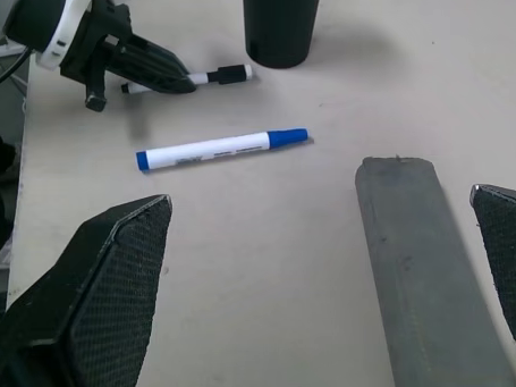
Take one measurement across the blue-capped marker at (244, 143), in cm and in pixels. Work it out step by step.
Actual size ≈ 12.6 cm
Opposite edges: (138, 162), (308, 133)
Size in the image = √((308 − 138)² + (162 − 133)²) = 172 px
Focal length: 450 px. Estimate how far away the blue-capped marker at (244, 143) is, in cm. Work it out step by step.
Distance = focal length × actual size / size in the image = 450 × 12.6 / 172 = 33.0 cm
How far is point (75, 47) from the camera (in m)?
0.326
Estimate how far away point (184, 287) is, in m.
0.261
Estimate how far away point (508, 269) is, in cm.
8.7
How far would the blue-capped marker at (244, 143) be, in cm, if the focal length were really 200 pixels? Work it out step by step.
Distance = focal length × actual size / size in the image = 200 × 12.6 / 172 = 14.7 cm
